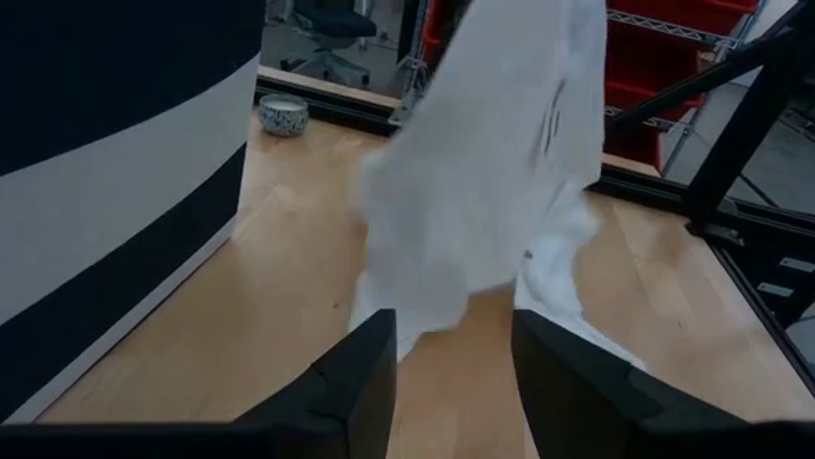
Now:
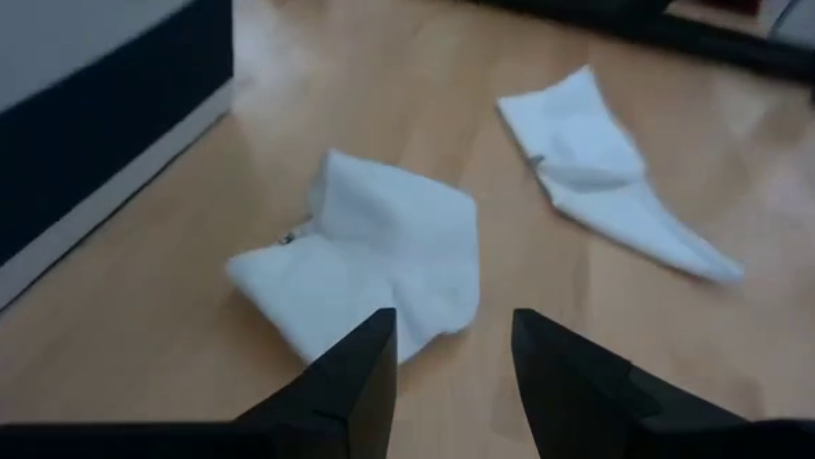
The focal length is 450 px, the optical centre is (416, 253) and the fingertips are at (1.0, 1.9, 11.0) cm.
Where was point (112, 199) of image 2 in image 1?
[137, 316]
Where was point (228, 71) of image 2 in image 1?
[234, 208]
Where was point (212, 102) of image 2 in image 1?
[220, 233]
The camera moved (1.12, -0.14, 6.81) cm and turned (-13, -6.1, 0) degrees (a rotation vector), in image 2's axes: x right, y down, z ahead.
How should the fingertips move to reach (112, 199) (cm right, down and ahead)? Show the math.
Same point in image 1: (137, 316)
Lens distortion: small
Corrected for the turn = (137, 316) rotated by (13, 6.1, 0) degrees = (201, 213)
Disparity in x = 201 − 112 = 89 px
Pixels from centre = 201 − 416 = -215 px
Depth = (focal length × move right − pixels from centre × move ahead) / disparity = (450 × 1.12 − (-215) × 6.81) / 89 = (504 − (-1464.15)) / 89 = 1968.15 / 89 = 22.1 cm
Right of the camera ≈ -15.1 cm
Down from the camera ≈ -2.7 cm
Offset = (right, down, depth) − fingertips = (-15.1, -2.7, 22.1) − (1.0, 1.9, 11.0) = (-16.1, -4.6, 11.1) cm
Would closing now pinch that exact spot? no
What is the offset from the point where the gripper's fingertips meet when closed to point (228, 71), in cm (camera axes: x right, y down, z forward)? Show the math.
Same point in image 1: (234, 208)
Lens distortion: small
Corrected for the turn = (234, 208) rotated by (13, 6.1, 0) degrees = (280, 104)
Disparity in x = 280 − 228 = 52 px
Pixels from centre = 280 − 416 = -136 px
Depth = (focal length × move right − pixels from centre × move ahead) / disparity = (450 × 1.12 − (-136) × 6.81) / 52 = (504 − (-926.16)) / 52 = 1430.16 / 52 = 27.5 cm
Right of the camera = (x − centre x) × depth / focal length = (228 − 416) × 27.5 / 450 = -11.5 cm
Down from the camera = (y − centre y) × depth / focal length = (71 − 253) × 27.5 / 450 = -11.1 cm
Offset = (right, down, depth) − fingertips = (-11.5, -11.1, 27.5) − (1.0, 1.9, 11.0) = (-12.5, -13.0, 16.5) cm
Would closing now pinch that exact spot? no
